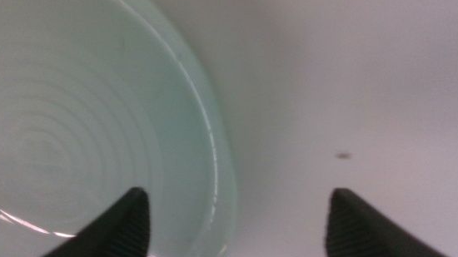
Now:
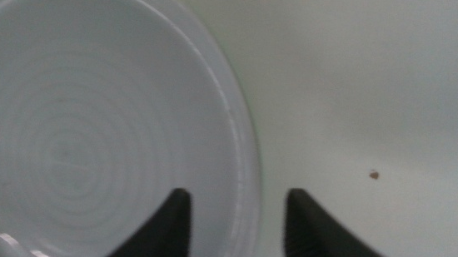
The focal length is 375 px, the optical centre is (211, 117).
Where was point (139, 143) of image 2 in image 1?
[112, 138]
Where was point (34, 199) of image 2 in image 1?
[9, 196]
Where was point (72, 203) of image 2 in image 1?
[50, 198]
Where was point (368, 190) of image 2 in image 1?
[338, 169]
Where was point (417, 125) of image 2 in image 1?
[383, 108]
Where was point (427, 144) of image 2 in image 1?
[392, 125]
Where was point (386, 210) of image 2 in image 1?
[354, 186]
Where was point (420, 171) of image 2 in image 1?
[385, 150]
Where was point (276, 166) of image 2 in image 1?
[251, 152]
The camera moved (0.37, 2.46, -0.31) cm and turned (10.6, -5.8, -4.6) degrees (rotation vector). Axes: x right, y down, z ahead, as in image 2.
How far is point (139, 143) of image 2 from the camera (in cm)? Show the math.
Match in image 1: (112, 138)
Lens distortion: small
Without the rotation = (112, 138) rotated by (-10.6, 5.8, 4.6) degrees = (146, 201)
Parallax in y = 201 - 143 = 58 px
Pixels from centre = 201 - 117 = 84 px
Depth = (focal length * move down - pixels from centre * move ahead) / parallax = (375 * 2.46 - 84 * (-0.31)) / 58 = (922.5 - (-26.04)) / 58 = 948.54 / 58 = 16.4 cm
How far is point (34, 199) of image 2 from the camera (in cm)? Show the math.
Match in image 1: (9, 196)
Lens distortion: small
Without the rotation = (9, 196) rotated by (-10.6, 5.8, 4.6) degrees = (38, 251)
Parallax in y = 251 - 199 = 52 px
Pixels from centre = 251 - 117 = 134 px
Depth = (focal length * move down - pixels from centre * move ahead) / parallax = (375 * 2.46 - 134 * (-0.31)) / 52 = (922.5 - (-41.54)) / 52 = 964.04 / 52 = 18.5 cm
